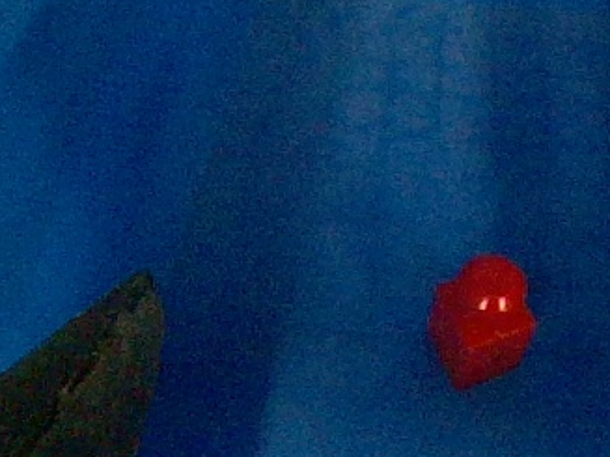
> Quick one: in the hand's frame, is the red block up or down from the tool line, and how far? Answer in cm. Number only. Count down as positive.
13.4
> Is the target, the large deep blue plastic crate seen at (385, 6), left or right of where the fingers are?
left
> For alignment with the red block, is a left correction of the hand required? Answer yes or no.
No.
> Would a 60cm advance of the TCP along its approach vector fall short of the large deep blue plastic crate seen at (385, 6)? Answer yes or no.
No.
